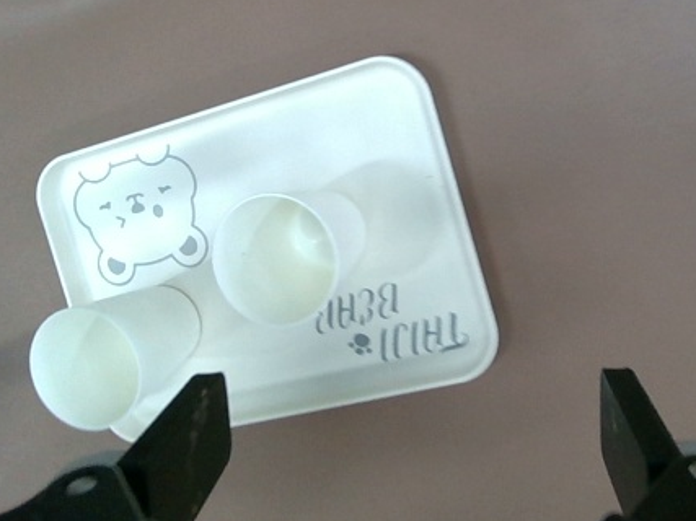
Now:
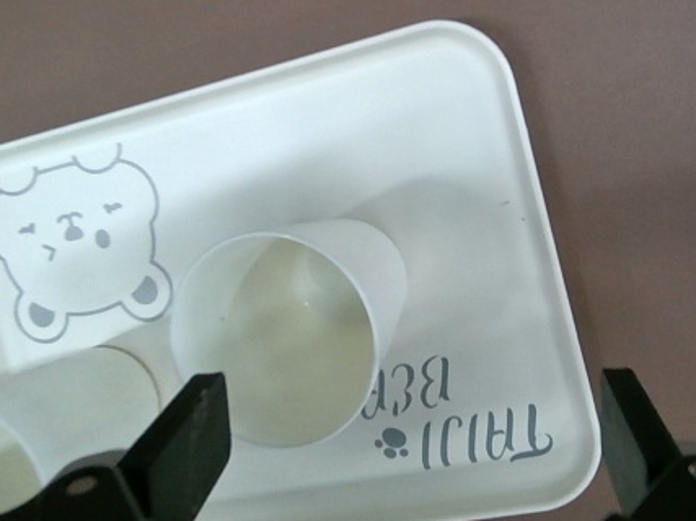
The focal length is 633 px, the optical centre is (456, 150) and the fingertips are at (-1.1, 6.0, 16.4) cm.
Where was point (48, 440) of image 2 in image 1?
[137, 335]
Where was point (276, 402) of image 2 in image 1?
[279, 304]
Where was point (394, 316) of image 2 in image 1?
[355, 252]
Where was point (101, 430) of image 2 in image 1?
[168, 335]
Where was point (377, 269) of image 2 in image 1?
[345, 223]
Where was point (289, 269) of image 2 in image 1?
[287, 222]
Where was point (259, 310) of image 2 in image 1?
[268, 250]
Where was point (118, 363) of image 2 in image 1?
[171, 297]
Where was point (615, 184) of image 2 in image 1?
[501, 162]
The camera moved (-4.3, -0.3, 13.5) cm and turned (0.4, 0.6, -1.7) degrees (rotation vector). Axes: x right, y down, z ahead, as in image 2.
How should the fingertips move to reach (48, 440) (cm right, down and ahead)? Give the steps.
Match in image 1: (137, 335)
Lens distortion: small
Without the rotation = (137, 335) rotated by (-0.4, -0.6, 1.7) degrees = (123, 331)
Shift in y = 331 − 440 = -109 px
Pixels from centre = 331 − 150 = 181 px
Depth = (focal length × move down − pixels from centre × move ahead) / shift = (633 × (-0.3) − 181 × 13.5) / (-109) = (-189.9 − 2443.5) / (-109) = -2633.4 / (-109) = 24.2 cm
Right of the camera ≈ -15.8 cm
Down from the camera ≈ 11.2 cm
Offset = (right, down, depth) − fingertips = (-15.8, 11.2, 24.2) − (-1.1, 6.0, 16.4) = (-14.7, 5.2, 7.8) cm
Would the fingertips close on that exact spot? no
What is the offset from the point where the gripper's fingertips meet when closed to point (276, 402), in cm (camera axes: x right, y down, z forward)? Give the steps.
Match in image 1: (279, 304)
Lens distortion: small
Without the rotation = (279, 304) rotated by (-0.4, -0.6, 1.7) degrees = (267, 304)
Shift in y = 304 − 402 = -98 px
Pixels from centre = 304 − 150 = 154 px
Depth = (focal length × move down − pixels from centre × move ahead) / shift = (633 × (-0.3) − 154 × 13.5) / (-98) = (-189.9 − 2079) / (-98) = -2268.9 / (-98) = 23.2 cm
Right of the camera = (x − centre x) × depth / focal length = (276 − 456) × 23.2 / 633 = -6.6 cm
Down from the camera = (y − centre y) × depth / focal length = (402 − 150) × 23.2 / 633 = 9.2 cm
Offset = (right, down, depth) − fingertips = (-6.6, 9.2, 23.2) − (-1.1, 6.0, 16.4) = (-5.5, 3.2, 6.8) cm
Would the fingertips close on that exact spot? no
